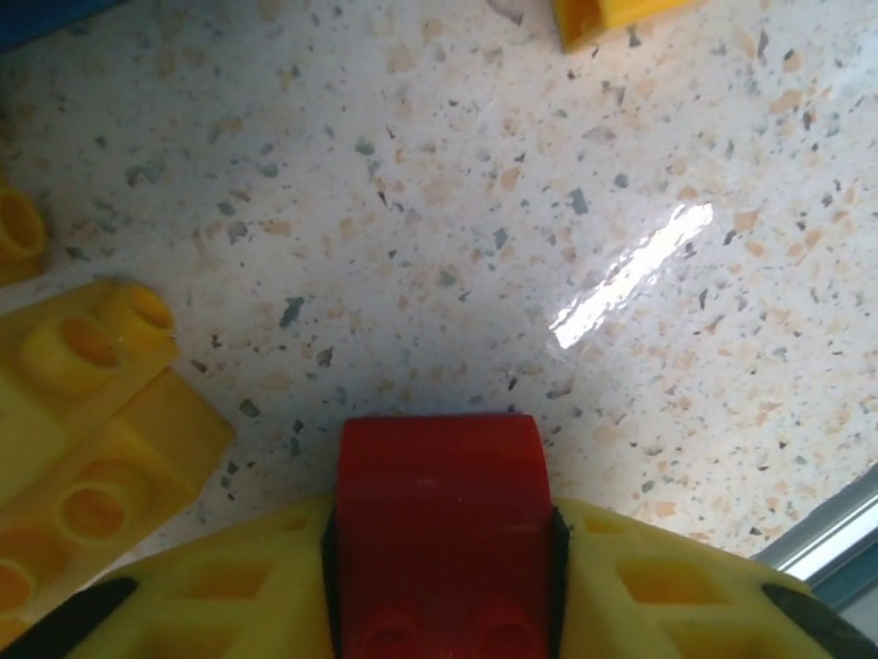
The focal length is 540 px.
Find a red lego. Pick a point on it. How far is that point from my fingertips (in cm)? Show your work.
Where the fingertips would meet: pixel (446, 525), depth ~ 9.3 cm
Red lego: pixel (443, 501), depth ~ 7.8 cm
Ahead = object depth - fingertip depth = 7.8 - 9.3 = -1.5 cm
Right of the fingertips ~ -0.1 cm
Down from the fingertips ~ -0.9 cm
Total distance = sqrt(ahead**2 + right**2 + down**2) = sqrt((-1.5)**2 + (-0.1)**2 + (-0.9)**2) = 1.8 cm
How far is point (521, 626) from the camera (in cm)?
7.8
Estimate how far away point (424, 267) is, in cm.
8.4
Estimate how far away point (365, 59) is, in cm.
7.6
